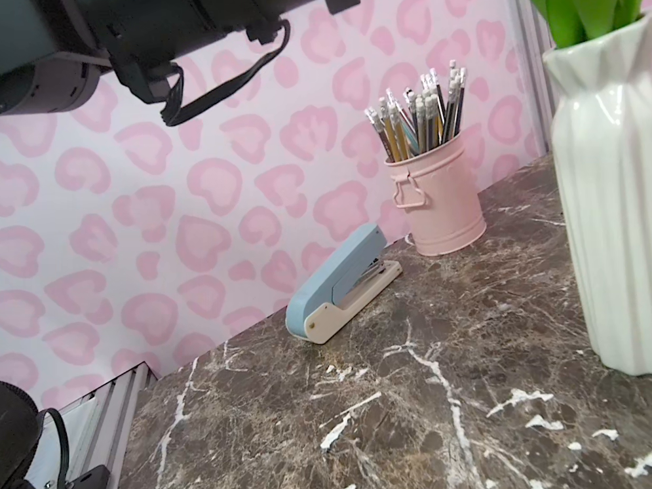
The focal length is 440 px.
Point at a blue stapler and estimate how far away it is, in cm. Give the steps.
Pixel: (351, 278)
Opposite edges: (290, 331), (386, 244)
Size in the image = sqrt((386 - 290)**2 + (331 - 244)**2) = 130 px
Physical size ~ 14.5 cm
Depth = focal length * physical size / size in the image = 440 * 14.5 / 130 = 49.1 cm
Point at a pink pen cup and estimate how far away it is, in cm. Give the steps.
Pixel: (434, 182)
Opposite edges: (425, 152), (448, 252)
Size in the image = sqrt((448 - 425)**2 + (252 - 152)**2) = 103 px
Physical size ~ 11.1 cm
Depth = focal length * physical size / size in the image = 440 * 11.1 / 103 = 47.4 cm
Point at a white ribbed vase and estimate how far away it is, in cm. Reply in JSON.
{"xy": [617, 130], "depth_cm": 20.8}
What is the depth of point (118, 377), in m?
0.62
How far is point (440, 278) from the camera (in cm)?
48.0
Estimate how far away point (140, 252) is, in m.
0.59
